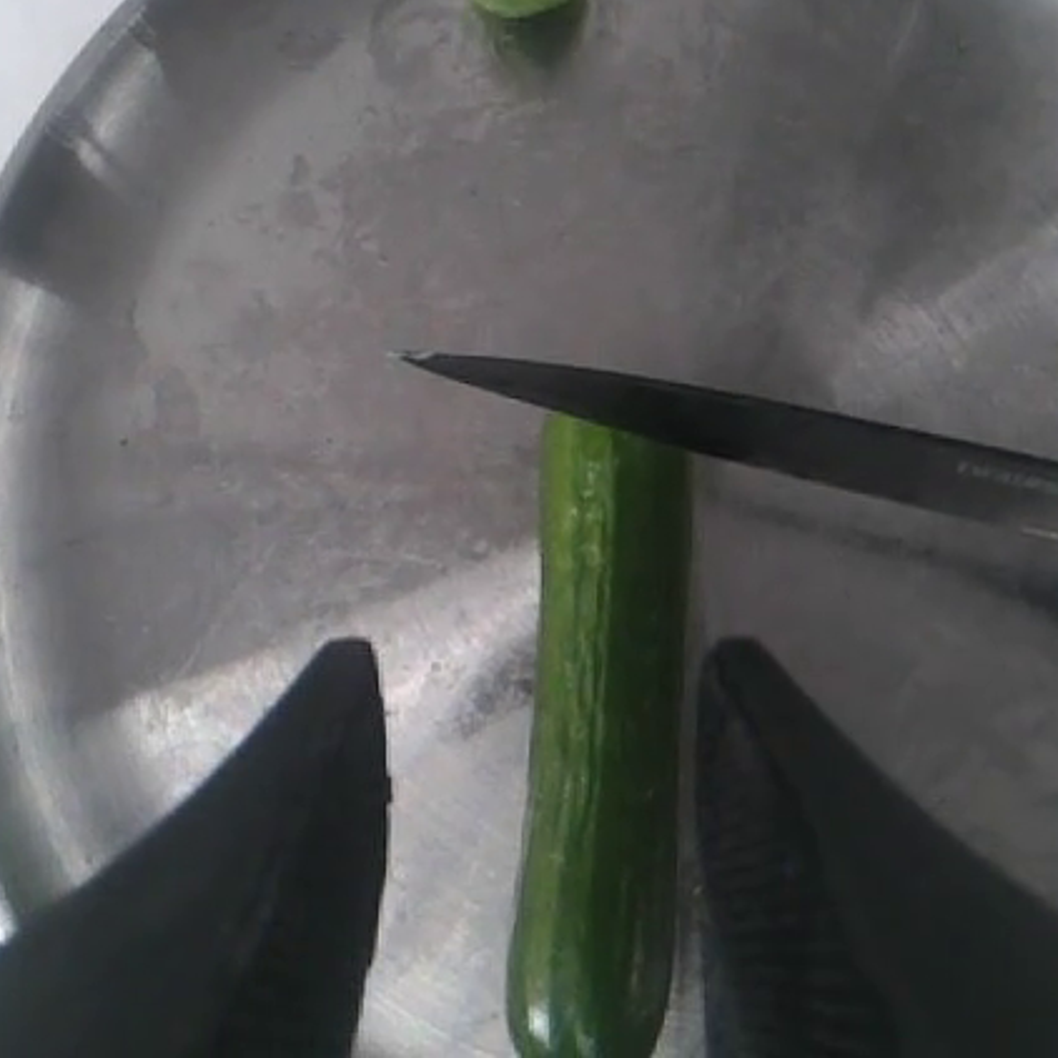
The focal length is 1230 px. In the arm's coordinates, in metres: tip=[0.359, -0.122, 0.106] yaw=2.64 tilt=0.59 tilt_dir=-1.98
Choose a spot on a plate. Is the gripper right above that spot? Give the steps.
Plate: pixel (916, 141)
Where the gripper would land: (562, 716)
Offset right in the picture ≈ 0.062 m
Offset up in the picture ≈ 0.098 m
Picture right, in the arm's axes = (cos(yaw), sin(yaw)) = (cos(2.64), sin(2.64)) = (-0.877, 0.481)
Picture up, in the arm's axes = (-sin(yaw), cos(yaw)) = (-0.481, -0.877)
Move = offset right × picture right + offset up × picture up = 0.062 × (-0.877, 0.481) + 0.098 × (-0.481, -0.877) = (-0.102, -0.056) m
Target = tip + move = (0.359, -0.122) + (-0.102, -0.056) = (0.257, -0.178) m
Length of the move = √((-0.102)² + (-0.056)²) = 0.116 m
Lined up (within 0.02 m)? 0.116 ≥ 0.02, so no
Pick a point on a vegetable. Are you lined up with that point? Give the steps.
Vegetable: pixel (592, 931)
Where the gripper would land: (562, 716)
Offset right in the picture ≈ 0.004 m
Offset up in the picture ≈ -0.028 m
Picture right, in the arm's axes = (cos(yaw), sin(yaw)) = (cos(2.64), sin(2.64)) = (-0.877, 0.481)
Picture up, in the arm's axes = (-sin(yaw), cos(yaw)) = (-0.481, -0.877)
Move = offset right × picture right + offset up × picture up = 0.004 × (-0.877, 0.481) + (-0.028) × (-0.481, -0.877) = (0.010, 0.026) m
Target = tip + move = (0.359, -0.122) + (0.010, 0.026) = (0.369, -0.096) m
Length of the move = √(0.010² + 0.026²) = 0.028 m
Lined up (within 0.02 m)? 0.028 ≥ 0.02, so no
